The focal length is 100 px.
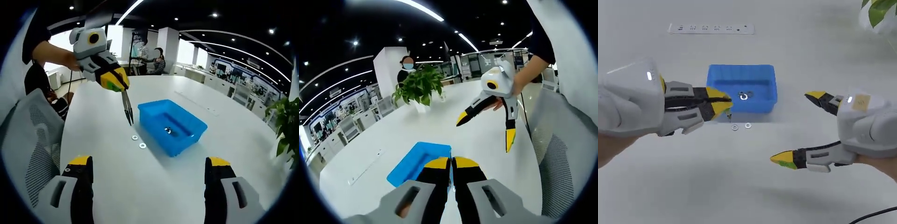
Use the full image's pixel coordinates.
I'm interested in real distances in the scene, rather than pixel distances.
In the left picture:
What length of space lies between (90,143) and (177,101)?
39.6 centimetres

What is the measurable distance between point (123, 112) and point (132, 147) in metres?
0.154

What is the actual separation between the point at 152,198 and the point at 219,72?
5.727 m

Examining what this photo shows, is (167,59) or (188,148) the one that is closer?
(188,148)

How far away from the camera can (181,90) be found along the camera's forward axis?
61.3cm

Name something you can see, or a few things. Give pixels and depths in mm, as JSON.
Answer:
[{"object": "tweezers", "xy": [127, 108], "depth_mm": 192}]

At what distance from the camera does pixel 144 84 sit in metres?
0.642

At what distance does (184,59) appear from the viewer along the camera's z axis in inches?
188.64

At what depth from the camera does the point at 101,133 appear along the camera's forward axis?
0.238m

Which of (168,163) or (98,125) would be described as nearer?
(168,163)

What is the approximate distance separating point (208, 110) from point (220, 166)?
1.357ft

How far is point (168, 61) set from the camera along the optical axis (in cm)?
220.1

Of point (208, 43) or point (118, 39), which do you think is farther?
point (208, 43)

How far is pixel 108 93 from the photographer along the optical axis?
1.524 ft

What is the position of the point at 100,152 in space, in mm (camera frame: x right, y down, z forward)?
(-111, 85, 190)

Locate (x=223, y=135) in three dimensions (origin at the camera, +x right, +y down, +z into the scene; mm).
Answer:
(255, 75, 270)

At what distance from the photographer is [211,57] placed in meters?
4.673

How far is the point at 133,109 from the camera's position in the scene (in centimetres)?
35.4
